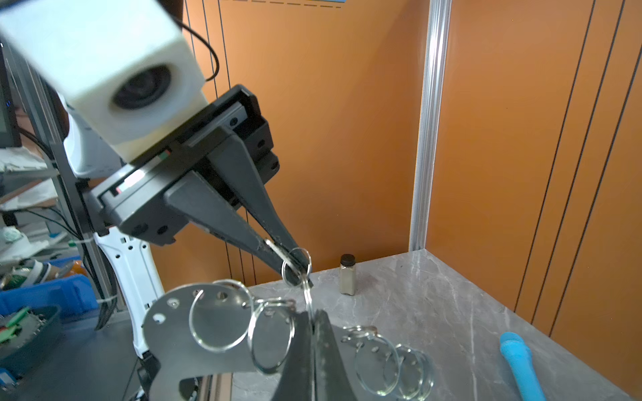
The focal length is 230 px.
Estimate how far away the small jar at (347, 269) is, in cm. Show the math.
Actual span ≈ 11.3 cm
Edge pixels: (347, 254), (347, 294)
Apparent span = 294 - 254 = 40 px
Distance = focal length × actual span / apparent span = 230 × 11.3 / 40 = 65.0 cm
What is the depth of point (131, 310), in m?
0.35
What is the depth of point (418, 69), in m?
0.72
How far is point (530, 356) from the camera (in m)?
0.44
